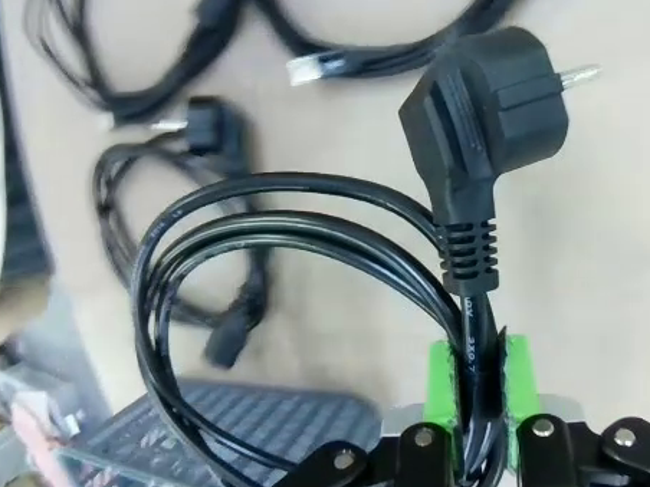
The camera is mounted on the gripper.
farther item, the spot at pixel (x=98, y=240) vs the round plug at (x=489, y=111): the spot at pixel (x=98, y=240)
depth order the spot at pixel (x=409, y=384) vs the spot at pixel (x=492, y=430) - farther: the spot at pixel (x=409, y=384)
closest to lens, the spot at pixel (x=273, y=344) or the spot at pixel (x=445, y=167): the spot at pixel (x=445, y=167)
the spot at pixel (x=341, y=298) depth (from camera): 33 centimetres
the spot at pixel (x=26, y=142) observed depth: 42 centimetres
